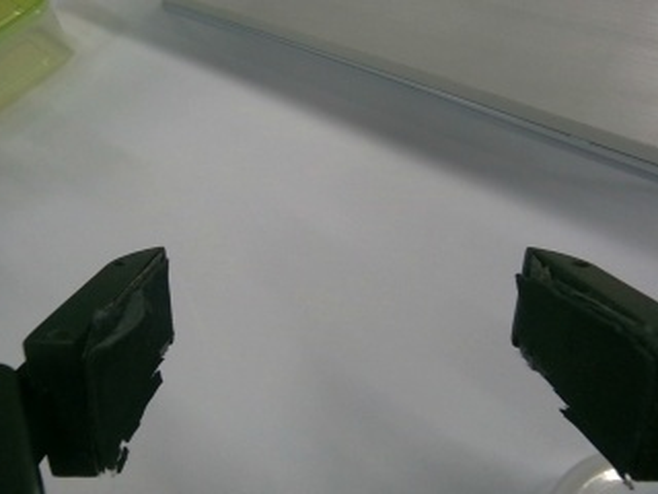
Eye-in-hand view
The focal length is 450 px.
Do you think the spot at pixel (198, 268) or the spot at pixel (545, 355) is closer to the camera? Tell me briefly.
Should be the spot at pixel (545, 355).
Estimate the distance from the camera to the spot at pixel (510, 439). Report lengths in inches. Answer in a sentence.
I'd say 6.7 inches.
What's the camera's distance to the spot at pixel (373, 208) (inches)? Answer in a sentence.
It's 9.1 inches away.
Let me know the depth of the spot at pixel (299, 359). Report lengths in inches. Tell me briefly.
Approximately 7.8 inches.
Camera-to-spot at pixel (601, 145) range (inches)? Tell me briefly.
Maybe 8.7 inches.
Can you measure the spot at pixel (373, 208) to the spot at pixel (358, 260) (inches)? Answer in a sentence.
I'd say 1.2 inches.
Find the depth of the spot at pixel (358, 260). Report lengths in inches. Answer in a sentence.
I'd say 8.6 inches.
